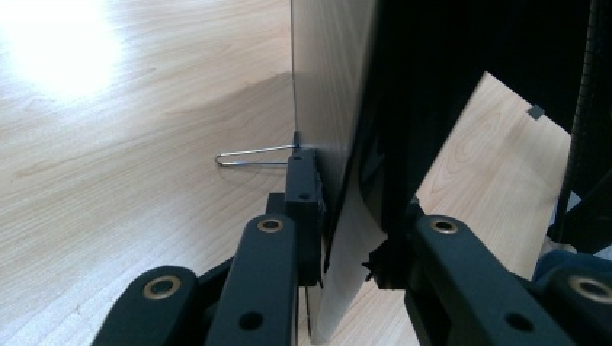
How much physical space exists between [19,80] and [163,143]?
0.419ft

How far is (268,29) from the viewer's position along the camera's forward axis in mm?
418

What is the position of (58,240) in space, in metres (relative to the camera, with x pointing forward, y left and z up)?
(0.207, 0.164, -0.045)

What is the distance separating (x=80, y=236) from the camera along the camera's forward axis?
0.212 metres

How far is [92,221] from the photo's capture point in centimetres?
22.0

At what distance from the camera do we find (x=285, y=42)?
1.359 feet

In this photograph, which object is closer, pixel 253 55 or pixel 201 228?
pixel 201 228

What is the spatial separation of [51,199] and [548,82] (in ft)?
2.776

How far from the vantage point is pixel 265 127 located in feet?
1.051

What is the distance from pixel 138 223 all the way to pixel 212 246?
0.056m

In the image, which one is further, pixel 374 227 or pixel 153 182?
pixel 153 182

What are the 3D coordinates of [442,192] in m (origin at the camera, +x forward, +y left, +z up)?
(0.351, -0.152, -0.022)

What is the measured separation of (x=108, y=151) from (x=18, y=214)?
71 mm

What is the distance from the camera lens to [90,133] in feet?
0.841

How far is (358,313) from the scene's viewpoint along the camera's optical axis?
9.63 inches

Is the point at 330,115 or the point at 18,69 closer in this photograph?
the point at 330,115

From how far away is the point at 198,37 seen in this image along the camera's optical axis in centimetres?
36.5
